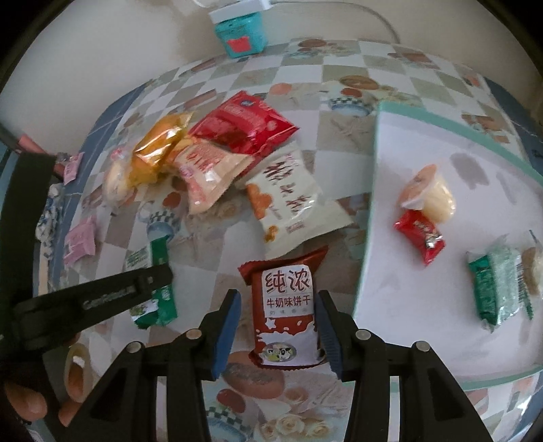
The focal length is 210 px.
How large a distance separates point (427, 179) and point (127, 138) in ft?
1.47

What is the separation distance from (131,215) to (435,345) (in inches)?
13.25

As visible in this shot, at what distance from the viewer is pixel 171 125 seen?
0.19m

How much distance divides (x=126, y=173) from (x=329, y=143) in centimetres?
23.6

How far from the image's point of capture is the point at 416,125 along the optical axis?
15.1 centimetres

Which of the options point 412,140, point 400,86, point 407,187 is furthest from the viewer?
point 400,86

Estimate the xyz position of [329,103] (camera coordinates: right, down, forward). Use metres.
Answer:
(0.061, -0.153, 0.194)

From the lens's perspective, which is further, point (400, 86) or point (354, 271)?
point (400, 86)

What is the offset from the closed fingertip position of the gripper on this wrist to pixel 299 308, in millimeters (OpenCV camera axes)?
(13, 3, -15)

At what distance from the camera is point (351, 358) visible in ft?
0.21

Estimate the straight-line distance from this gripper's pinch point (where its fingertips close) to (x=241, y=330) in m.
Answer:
0.05

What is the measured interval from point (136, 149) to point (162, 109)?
0.564 ft

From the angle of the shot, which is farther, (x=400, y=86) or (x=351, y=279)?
(x=400, y=86)

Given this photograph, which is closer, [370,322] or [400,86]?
[370,322]

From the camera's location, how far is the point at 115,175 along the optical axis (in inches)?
7.65

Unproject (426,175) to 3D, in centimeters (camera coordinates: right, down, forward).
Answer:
(10.8, -4.6, 11.5)

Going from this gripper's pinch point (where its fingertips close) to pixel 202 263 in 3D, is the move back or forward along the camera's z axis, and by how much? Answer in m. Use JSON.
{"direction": "forward", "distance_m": 0.042}

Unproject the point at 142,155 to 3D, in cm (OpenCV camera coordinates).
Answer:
(-14.5, -9.2, 18.1)

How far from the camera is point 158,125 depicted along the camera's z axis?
190 mm

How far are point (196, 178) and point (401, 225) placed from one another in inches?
6.27

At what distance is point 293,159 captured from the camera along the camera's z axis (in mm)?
160

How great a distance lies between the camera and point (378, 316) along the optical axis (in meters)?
0.13

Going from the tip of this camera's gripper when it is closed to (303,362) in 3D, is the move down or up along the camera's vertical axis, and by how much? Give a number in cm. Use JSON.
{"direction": "down", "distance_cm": 3.5}

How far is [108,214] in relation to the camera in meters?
0.23

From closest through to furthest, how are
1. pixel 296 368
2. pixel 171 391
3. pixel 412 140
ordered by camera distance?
pixel 171 391, pixel 296 368, pixel 412 140

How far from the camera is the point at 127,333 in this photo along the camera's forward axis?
0.17 m

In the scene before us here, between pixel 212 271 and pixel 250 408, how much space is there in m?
0.12
